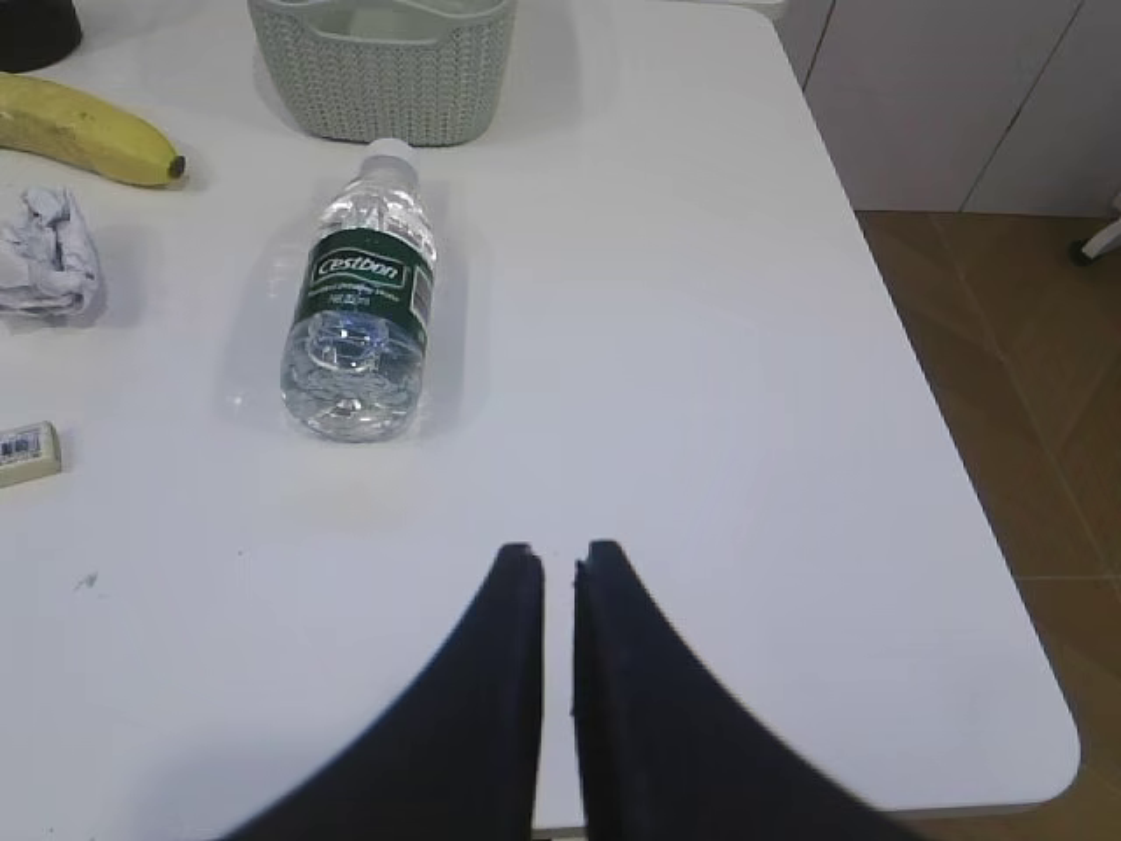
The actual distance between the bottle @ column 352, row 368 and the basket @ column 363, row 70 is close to 21.3 centimetres.
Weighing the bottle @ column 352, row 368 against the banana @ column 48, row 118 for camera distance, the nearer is the bottle.
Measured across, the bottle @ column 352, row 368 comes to 5.7 centimetres.
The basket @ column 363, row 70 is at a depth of 48.3 centimetres.
